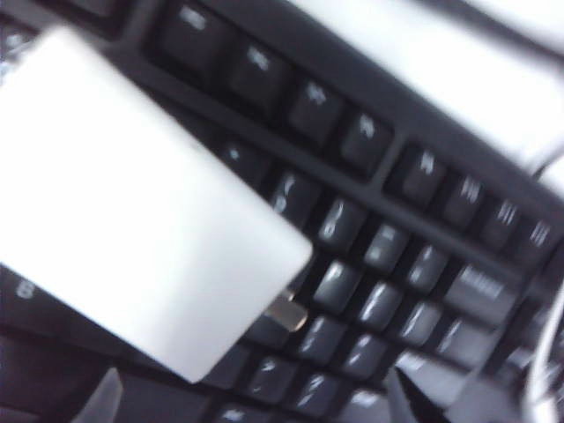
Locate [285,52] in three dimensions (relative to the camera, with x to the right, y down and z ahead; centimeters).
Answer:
(-0.1, -4.6, 11.5)

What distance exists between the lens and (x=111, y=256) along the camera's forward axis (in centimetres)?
8.2

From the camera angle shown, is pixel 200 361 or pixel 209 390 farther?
pixel 209 390

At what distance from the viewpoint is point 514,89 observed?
16.0 cm

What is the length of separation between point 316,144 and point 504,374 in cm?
13.0

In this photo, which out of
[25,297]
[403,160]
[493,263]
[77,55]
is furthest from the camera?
[493,263]

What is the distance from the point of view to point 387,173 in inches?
5.26

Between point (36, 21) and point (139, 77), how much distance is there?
26 millimetres

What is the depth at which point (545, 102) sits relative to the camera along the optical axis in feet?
0.542

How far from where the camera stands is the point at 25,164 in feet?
0.243

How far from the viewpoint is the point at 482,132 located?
16.1 centimetres

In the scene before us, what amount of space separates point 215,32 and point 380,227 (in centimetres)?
7.9

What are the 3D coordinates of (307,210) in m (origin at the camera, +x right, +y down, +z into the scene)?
(0.006, -0.001, 0.128)

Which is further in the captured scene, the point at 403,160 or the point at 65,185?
the point at 403,160

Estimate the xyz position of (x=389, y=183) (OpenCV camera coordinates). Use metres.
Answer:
(0.034, -0.010, 0.135)

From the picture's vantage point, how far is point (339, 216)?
0.430ft

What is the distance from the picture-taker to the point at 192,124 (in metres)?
0.112

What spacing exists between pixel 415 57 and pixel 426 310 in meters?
0.093

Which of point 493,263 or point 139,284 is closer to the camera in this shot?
point 139,284

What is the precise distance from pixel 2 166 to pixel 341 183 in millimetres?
89

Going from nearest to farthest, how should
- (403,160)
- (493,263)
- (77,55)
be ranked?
(77,55) → (403,160) → (493,263)

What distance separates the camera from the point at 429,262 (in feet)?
0.474

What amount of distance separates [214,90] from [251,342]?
0.266 feet
